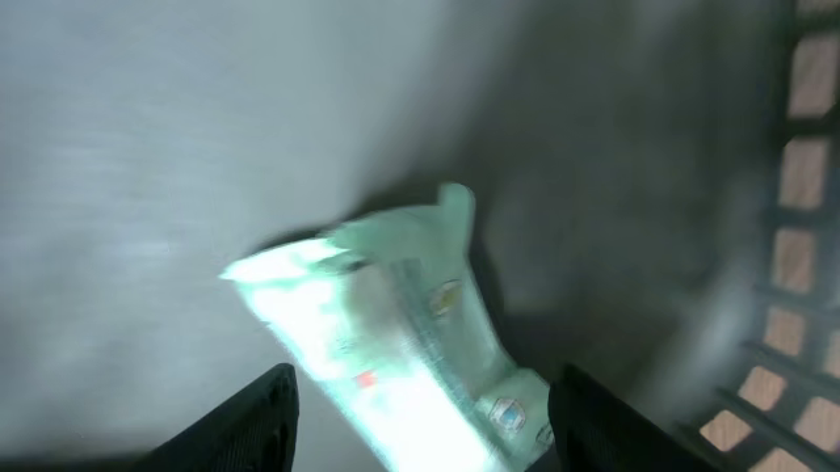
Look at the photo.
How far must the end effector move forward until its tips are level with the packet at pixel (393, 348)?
3 centimetres
